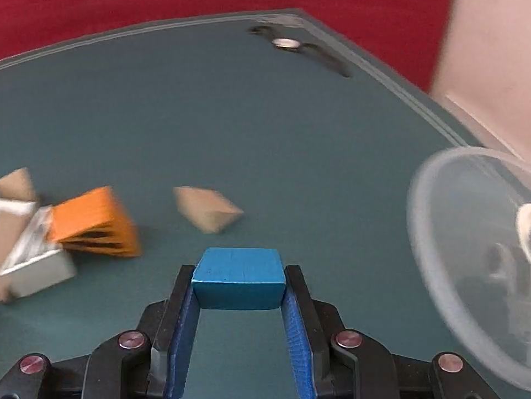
Measured across, the blue block comes to three centimetres.
In camera coordinates, the teal table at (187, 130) has a depth of thirty centimetres.
Looking through the camera, the orange wedge is about seventeen centimetres away.
From the look of it, the blue block is ten centimetres from the camera.
Straight-line distance, the teal table to the orange wedge at (96, 221): fifteen centimetres.
